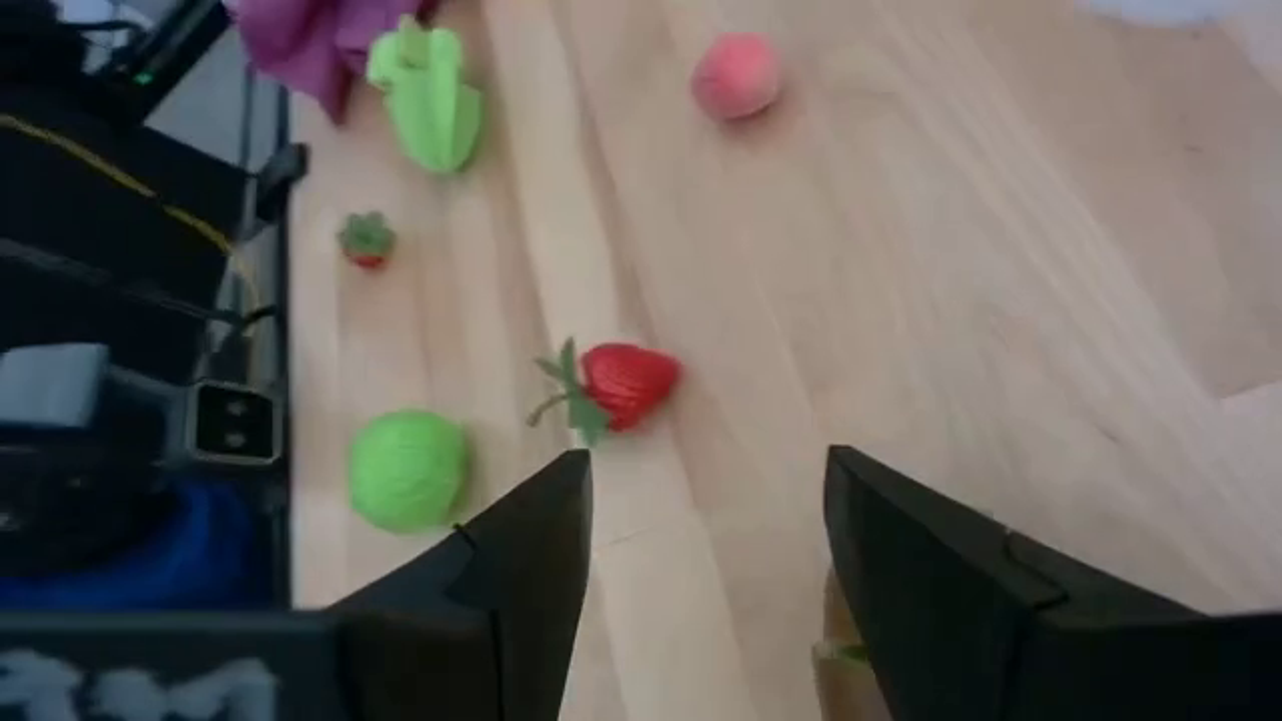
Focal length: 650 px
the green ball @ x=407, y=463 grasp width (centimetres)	4
